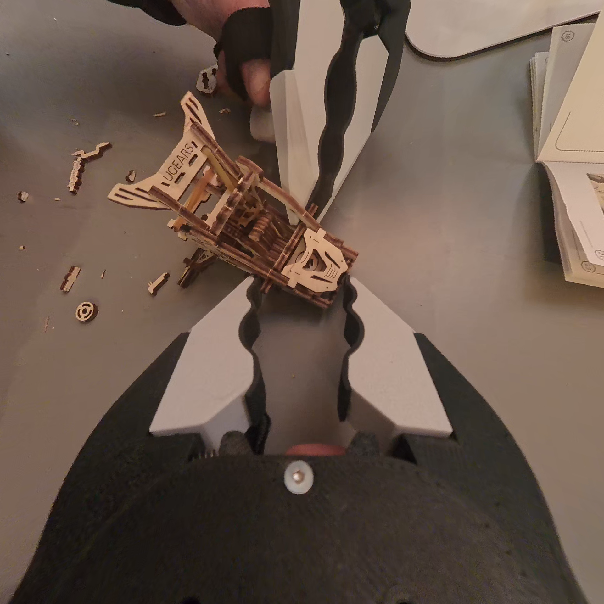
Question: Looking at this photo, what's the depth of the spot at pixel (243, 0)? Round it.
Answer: 5 inches

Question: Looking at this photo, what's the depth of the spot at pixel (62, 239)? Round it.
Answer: 8 inches

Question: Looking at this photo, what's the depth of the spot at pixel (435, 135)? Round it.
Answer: 7 inches

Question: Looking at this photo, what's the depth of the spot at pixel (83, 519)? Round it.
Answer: 2 inches

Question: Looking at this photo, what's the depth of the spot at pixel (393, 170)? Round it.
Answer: 7 inches

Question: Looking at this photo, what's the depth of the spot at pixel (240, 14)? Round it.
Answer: 5 inches

